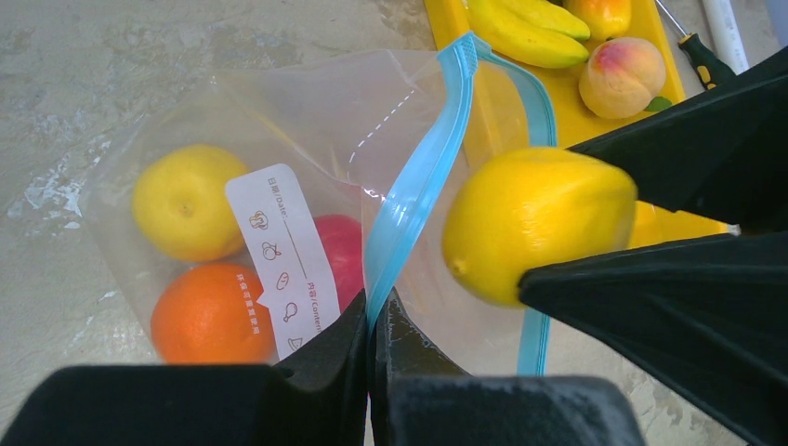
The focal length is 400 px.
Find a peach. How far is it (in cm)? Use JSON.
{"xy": [621, 76], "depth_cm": 37.1}
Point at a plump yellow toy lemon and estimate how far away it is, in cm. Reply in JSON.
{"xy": [539, 223], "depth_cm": 12.8}
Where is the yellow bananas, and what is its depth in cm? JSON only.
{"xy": [525, 23], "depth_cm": 38.5}
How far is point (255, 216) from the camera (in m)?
0.170
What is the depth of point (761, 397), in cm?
10.4
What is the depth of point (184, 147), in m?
0.298
